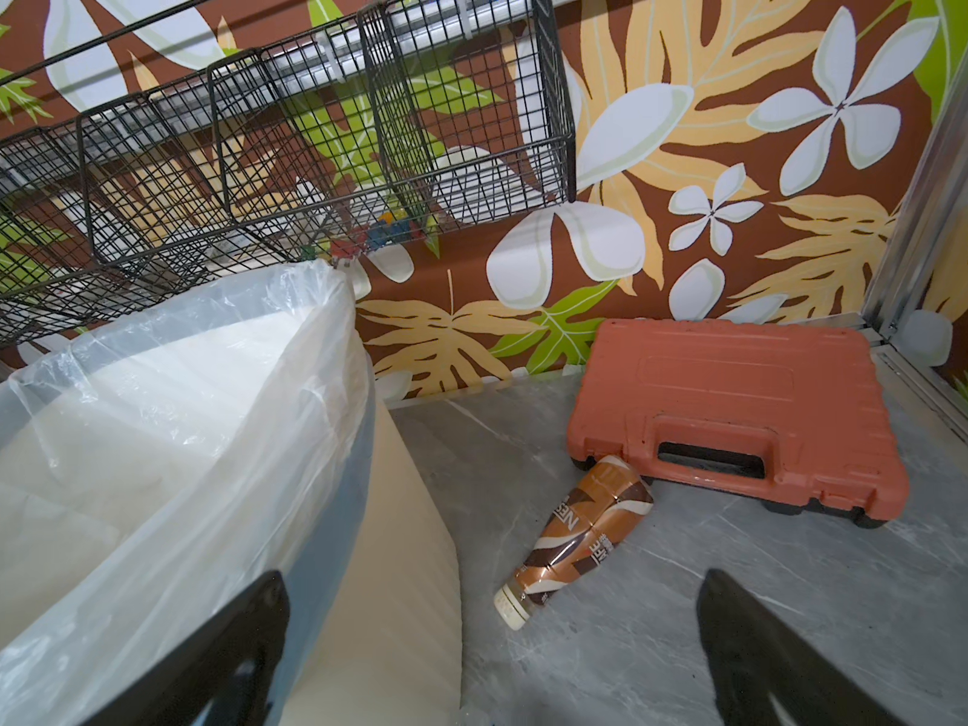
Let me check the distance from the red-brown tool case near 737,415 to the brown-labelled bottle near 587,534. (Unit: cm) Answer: 17.7 centimetres
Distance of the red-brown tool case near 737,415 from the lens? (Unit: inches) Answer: 14.9 inches
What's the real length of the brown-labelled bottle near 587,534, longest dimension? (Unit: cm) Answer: 16.4 centimetres
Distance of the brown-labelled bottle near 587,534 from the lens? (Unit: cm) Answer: 34.5 centimetres
